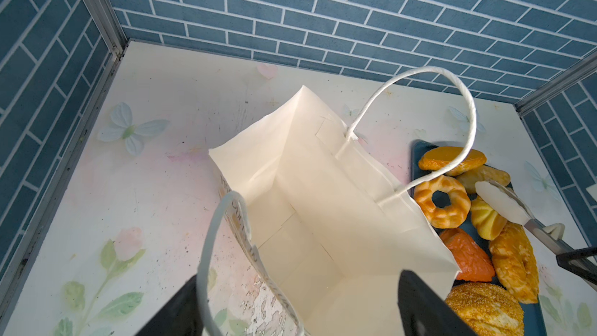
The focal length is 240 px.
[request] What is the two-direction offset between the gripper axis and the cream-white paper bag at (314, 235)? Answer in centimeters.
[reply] right by 2.6 cm, down by 24.5 cm
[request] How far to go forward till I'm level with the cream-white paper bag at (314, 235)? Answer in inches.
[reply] 10.0 in
